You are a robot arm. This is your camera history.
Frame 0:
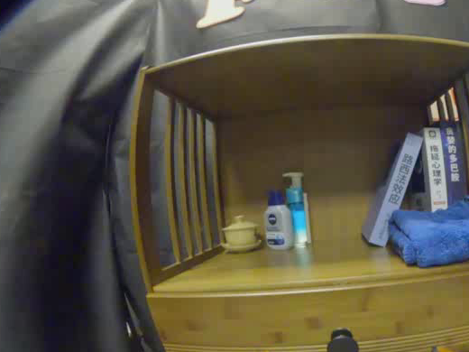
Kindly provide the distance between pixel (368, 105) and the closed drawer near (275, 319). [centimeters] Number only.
59.6
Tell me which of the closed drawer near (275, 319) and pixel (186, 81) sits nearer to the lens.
closed drawer near (275, 319)
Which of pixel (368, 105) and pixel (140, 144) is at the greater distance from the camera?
pixel (368, 105)
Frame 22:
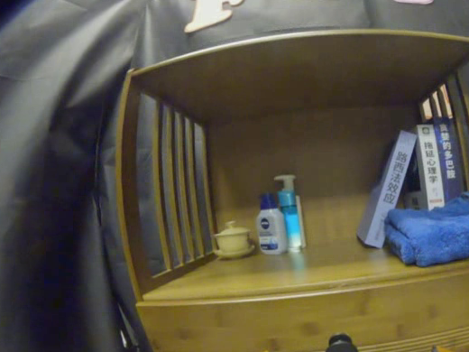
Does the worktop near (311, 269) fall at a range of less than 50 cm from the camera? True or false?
True
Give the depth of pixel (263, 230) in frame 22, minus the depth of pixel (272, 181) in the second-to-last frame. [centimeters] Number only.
-12.2
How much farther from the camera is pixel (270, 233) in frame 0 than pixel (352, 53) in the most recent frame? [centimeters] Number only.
19.3
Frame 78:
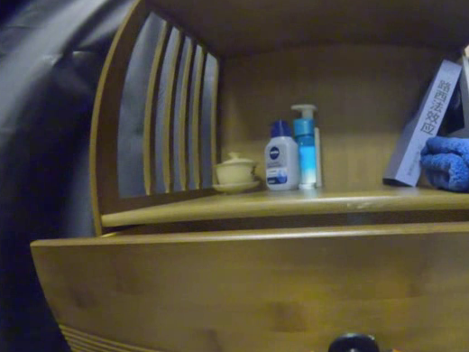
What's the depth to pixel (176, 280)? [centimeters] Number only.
15.3
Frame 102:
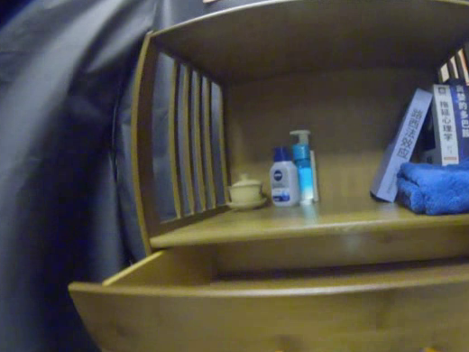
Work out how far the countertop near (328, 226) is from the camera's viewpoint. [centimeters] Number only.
32.8
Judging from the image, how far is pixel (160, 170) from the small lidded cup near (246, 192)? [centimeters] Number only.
36.6
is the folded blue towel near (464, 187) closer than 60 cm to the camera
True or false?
True
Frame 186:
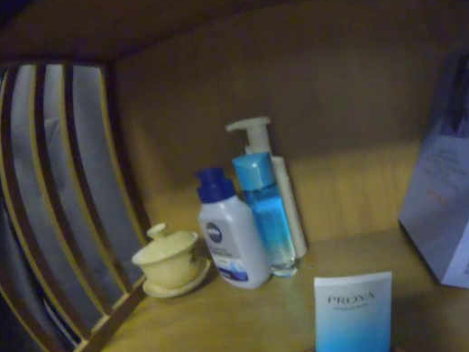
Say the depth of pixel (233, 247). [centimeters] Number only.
27.5
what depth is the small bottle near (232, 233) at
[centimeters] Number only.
27.2
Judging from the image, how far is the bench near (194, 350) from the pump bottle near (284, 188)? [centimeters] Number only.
20.0
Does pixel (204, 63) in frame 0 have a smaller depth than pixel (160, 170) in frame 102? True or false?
True
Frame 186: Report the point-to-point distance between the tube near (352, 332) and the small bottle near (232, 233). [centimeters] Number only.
17.8
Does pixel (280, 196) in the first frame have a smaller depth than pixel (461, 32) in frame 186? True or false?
False
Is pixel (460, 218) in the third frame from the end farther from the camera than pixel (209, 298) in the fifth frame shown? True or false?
False
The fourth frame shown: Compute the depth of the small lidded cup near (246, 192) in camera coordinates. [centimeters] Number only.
63.1
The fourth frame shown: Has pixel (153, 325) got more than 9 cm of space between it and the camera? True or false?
True
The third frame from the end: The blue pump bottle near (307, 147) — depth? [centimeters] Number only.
51.8
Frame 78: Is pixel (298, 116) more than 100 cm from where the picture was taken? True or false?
False
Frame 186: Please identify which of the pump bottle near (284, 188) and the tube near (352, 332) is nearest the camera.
tube
